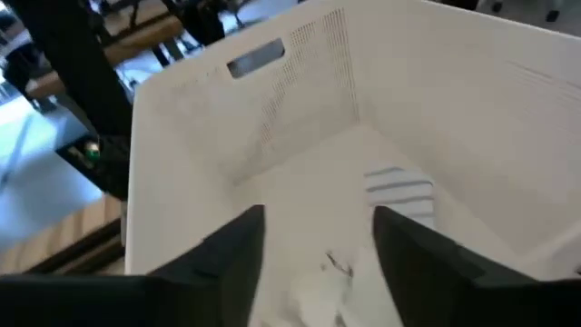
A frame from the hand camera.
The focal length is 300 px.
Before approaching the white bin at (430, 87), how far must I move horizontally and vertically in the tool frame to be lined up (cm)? Go 13.5 cm to the right and 2.8 cm up.
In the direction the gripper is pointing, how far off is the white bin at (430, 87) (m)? Approximately 0.223 m.
